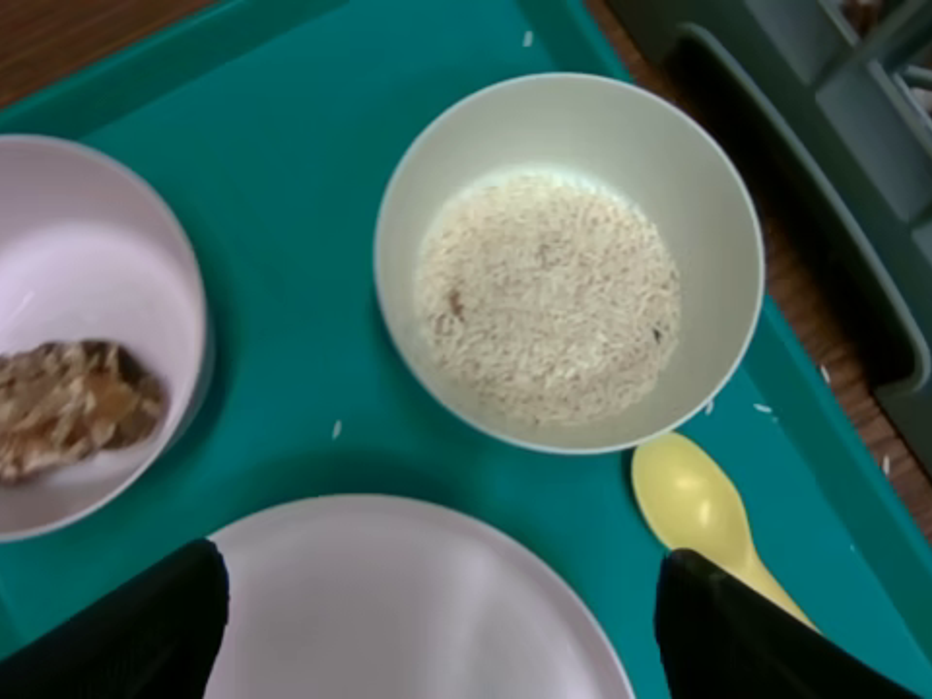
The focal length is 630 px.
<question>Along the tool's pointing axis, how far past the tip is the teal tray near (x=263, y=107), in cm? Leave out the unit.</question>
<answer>18.9</answer>
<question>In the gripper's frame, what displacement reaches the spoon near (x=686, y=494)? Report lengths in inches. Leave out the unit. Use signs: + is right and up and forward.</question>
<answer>3.3, -2.7, 4.1</answer>
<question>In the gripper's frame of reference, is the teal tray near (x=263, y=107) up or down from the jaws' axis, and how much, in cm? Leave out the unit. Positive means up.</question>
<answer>5.0</answer>
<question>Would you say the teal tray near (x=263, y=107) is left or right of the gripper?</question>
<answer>left</answer>
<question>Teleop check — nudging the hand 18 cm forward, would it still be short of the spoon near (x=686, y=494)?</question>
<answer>No.</answer>
